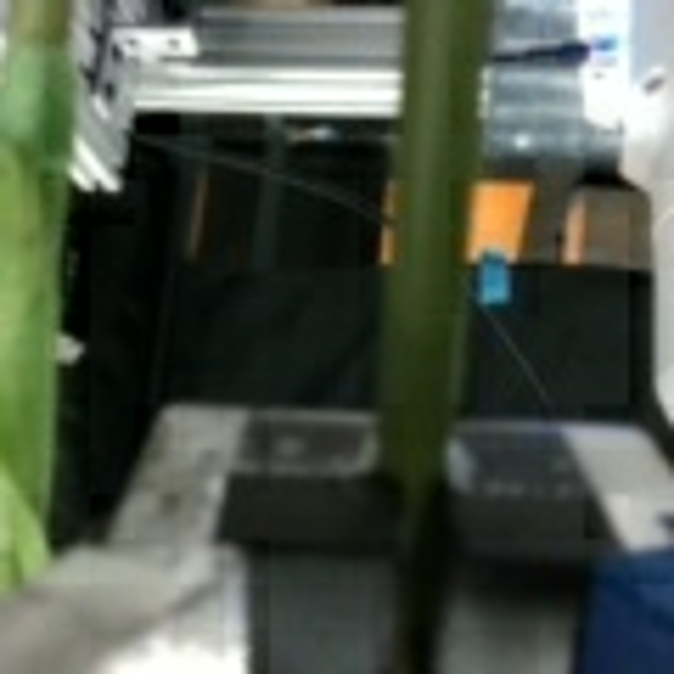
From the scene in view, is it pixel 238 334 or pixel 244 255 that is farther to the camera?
pixel 244 255

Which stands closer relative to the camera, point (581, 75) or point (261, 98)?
point (581, 75)

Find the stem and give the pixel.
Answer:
[429,311]

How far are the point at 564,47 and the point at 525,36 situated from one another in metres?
0.05

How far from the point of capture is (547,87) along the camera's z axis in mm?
530

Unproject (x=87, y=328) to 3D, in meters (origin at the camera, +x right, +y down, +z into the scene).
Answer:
(-0.336, -0.043, 1.037)

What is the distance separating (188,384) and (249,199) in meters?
1.05

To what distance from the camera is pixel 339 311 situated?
1.15 meters

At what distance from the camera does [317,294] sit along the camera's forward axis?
1.16 m

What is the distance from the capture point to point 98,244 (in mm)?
1060

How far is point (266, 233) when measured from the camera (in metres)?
1.83

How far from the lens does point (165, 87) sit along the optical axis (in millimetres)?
607

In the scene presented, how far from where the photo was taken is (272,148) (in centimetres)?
196.5

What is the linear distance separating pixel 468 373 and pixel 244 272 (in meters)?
0.34

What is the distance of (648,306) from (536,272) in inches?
5.94

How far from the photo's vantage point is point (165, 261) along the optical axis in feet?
3.76

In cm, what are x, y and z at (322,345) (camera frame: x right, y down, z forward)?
(-5.6, -2.5, 113.9)

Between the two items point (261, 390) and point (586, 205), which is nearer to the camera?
point (261, 390)
